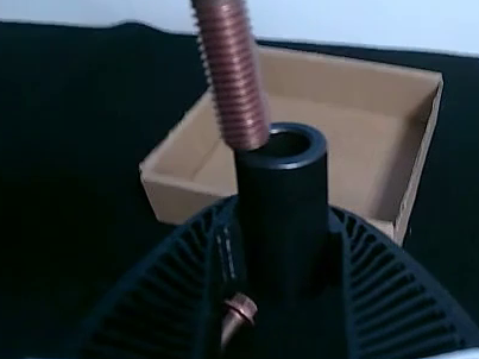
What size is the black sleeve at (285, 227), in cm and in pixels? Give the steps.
Actual size ≈ 3.9 cm
Edge pixels: (278, 122), (291, 299)
Size in pixels = √((291 − 278)² + (299 − 122)²) = 177 px
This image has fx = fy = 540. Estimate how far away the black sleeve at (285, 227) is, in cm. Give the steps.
Distance = focal length × actual size ÷ size in pixels = 540 × 3.9 ÷ 177 = 11.9 cm
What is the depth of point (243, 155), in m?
0.108
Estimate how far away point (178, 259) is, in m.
0.104
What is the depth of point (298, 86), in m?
0.433
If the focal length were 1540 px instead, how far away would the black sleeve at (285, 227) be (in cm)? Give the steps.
Distance = focal length × actual size ÷ size in pixels = 1540 × 3.9 ÷ 177 = 33.9 cm
